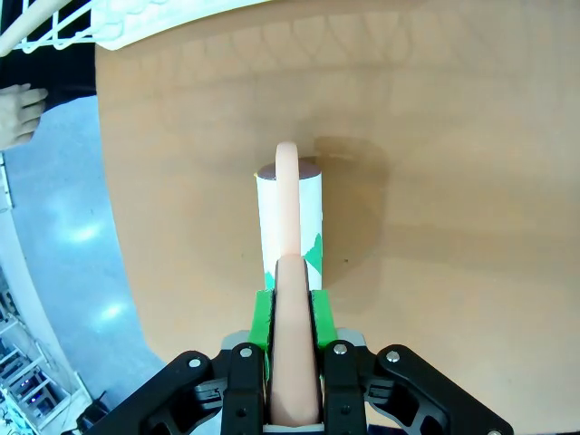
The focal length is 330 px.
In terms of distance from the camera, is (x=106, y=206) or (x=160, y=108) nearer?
(x=160, y=108)

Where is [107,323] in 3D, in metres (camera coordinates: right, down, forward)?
(-1.170, 0.651, 1.824)

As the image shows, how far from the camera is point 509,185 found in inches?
7.23

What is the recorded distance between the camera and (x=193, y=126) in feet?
0.843

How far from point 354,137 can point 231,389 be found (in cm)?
17.8

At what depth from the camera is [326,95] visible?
0.211 m

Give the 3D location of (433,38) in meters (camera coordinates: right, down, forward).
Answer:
(0.092, -0.117, 0.172)

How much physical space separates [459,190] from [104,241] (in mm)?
1738

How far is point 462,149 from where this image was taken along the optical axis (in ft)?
0.621

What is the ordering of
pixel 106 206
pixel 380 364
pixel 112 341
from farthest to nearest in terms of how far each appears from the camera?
pixel 112 341
pixel 106 206
pixel 380 364

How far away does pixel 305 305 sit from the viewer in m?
0.125

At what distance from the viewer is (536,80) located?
0.504 feet

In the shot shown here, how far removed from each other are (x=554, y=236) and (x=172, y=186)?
31.5cm

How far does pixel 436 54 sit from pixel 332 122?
0.085 metres

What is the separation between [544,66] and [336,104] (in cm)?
14.8

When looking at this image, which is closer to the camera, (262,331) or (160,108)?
(262,331)

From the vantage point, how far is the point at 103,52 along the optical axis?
268 mm

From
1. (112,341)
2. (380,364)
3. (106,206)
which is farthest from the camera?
(112,341)

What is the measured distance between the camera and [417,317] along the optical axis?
240 millimetres

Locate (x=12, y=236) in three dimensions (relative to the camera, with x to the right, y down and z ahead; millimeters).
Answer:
(-2425, 125, 2141)

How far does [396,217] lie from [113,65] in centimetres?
29.5

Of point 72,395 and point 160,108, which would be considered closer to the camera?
point 160,108

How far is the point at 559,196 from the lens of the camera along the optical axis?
0.170 m
